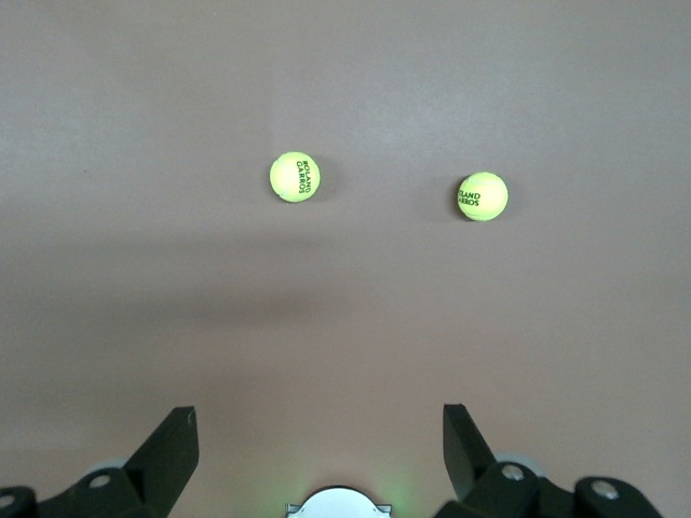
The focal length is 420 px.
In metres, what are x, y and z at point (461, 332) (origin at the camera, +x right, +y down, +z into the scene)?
(0.181, 0.115, 0.666)

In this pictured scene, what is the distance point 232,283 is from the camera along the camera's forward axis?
0.650 m

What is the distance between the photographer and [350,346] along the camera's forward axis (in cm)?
67.2

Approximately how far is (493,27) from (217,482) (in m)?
0.848

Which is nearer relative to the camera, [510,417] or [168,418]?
[168,418]

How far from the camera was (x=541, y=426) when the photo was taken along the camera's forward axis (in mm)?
702

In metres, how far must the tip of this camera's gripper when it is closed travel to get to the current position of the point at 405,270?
0.494

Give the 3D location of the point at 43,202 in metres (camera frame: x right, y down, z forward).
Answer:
(-0.459, -0.088, 0.623)

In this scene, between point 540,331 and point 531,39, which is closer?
point 531,39

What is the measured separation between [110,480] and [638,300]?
75.4 centimetres

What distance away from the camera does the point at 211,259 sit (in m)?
0.643

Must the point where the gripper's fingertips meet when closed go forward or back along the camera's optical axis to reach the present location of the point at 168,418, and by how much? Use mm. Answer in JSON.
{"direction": "back", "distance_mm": 24}

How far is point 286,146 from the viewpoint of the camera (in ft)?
1.990

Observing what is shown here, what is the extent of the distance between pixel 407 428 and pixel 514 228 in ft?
1.225

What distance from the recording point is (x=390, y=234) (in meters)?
0.634

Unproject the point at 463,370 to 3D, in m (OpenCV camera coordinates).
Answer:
(0.189, 0.180, 0.680)

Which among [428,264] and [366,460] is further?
[366,460]

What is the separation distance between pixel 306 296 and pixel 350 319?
80mm

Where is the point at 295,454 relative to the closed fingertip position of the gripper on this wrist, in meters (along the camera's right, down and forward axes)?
(-0.080, 0.275, 0.552)

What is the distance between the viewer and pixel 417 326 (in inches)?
26.16

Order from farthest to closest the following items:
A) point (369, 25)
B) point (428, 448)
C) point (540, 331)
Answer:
point (428, 448), point (540, 331), point (369, 25)

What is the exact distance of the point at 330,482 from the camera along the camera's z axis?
0.728 m

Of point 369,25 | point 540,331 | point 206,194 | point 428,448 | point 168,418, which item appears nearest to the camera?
point 168,418

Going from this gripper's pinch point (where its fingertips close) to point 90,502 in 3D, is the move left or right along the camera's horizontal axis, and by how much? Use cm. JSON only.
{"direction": "left", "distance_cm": 4.9}

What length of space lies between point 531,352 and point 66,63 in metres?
0.819

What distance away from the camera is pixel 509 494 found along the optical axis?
9.7 cm

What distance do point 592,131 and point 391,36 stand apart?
12.56 inches
